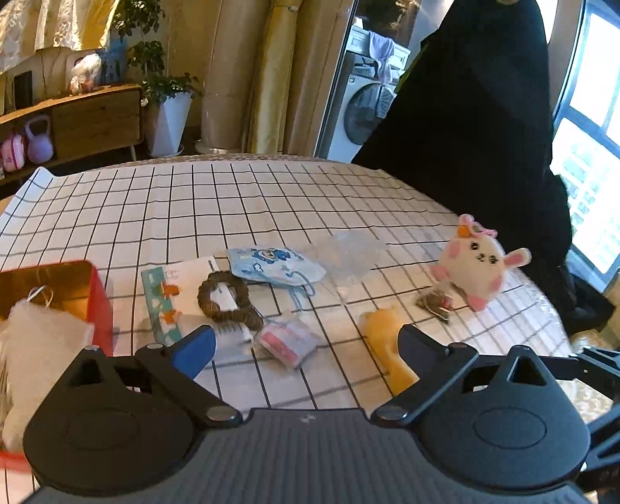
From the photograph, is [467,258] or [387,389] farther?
[467,258]

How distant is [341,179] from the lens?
589 mm

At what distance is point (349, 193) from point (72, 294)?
0.483m

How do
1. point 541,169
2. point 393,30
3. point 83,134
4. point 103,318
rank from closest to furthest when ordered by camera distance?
point 103,318
point 541,169
point 83,134
point 393,30

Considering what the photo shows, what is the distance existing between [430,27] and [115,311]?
2.663 m

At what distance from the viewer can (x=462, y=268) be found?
35.9cm

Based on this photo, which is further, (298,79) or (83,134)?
(298,79)

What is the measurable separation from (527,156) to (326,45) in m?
1.234

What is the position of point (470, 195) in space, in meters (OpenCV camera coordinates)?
(0.383, -0.147, 0.596)

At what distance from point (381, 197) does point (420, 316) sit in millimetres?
305

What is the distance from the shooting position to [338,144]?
1.791m

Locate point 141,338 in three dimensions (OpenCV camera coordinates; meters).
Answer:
(-0.157, 0.076, 0.237)

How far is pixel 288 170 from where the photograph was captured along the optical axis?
0.571 m

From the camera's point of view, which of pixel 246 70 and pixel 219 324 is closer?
pixel 219 324

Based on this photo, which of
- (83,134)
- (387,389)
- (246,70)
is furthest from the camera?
(246,70)

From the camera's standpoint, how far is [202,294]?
0.832 feet

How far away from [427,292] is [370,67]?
1722 millimetres

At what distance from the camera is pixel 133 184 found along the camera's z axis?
429 millimetres

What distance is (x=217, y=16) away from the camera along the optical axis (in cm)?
112.7

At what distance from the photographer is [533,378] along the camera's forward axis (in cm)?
6.1

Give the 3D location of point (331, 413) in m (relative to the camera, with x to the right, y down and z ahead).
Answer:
(0.006, 0.035, 0.060)

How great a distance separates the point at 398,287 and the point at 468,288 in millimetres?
105

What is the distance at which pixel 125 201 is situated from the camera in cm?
38.9
